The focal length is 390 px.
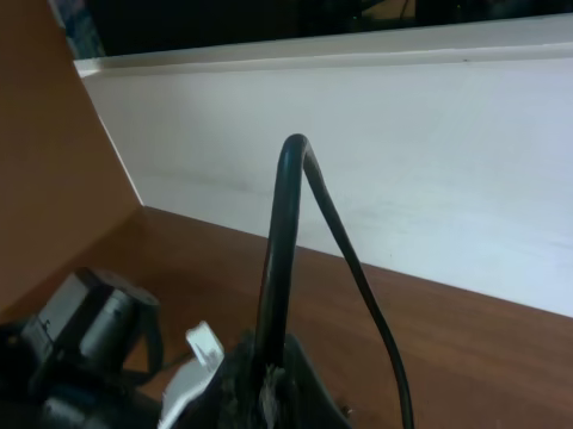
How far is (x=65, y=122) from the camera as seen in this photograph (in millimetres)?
879

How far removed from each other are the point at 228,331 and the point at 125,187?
0.581 m

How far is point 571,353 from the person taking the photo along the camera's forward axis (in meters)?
0.521

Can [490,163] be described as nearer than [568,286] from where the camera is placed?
Yes

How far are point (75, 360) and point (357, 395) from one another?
38.3 cm

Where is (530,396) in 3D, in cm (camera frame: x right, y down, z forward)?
(30.1, 22.5, 48.7)

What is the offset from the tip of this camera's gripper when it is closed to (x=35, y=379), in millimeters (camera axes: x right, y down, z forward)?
(-164, 76, 156)

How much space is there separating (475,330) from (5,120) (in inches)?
37.69

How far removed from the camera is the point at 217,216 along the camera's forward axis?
0.914 m

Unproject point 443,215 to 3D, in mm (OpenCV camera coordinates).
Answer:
(231, 1, 580)

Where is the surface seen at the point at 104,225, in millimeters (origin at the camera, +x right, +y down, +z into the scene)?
(-480, 30, 1001)

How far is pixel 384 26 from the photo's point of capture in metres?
0.550

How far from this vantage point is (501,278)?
1.927 ft

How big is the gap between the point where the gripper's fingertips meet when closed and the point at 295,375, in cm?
2.6

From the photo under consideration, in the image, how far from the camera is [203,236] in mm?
902

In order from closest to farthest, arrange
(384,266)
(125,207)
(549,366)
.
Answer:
(549,366), (384,266), (125,207)

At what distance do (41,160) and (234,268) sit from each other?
20.01 inches

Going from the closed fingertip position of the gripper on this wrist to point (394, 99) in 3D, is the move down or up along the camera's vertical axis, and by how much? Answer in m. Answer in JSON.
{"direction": "up", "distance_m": 0.188}

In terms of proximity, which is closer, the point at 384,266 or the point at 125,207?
the point at 384,266

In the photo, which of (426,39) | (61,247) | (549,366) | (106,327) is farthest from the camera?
(61,247)

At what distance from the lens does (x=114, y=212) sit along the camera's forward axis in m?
1.019

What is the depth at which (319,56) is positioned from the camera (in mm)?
543

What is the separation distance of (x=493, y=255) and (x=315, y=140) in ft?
1.041

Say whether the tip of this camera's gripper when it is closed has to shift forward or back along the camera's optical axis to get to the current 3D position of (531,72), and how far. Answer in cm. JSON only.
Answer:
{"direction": "forward", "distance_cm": 32.5}

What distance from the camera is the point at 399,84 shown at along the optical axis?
0.505m

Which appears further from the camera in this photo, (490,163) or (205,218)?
(205,218)

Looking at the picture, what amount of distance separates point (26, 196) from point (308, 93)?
2.209 feet
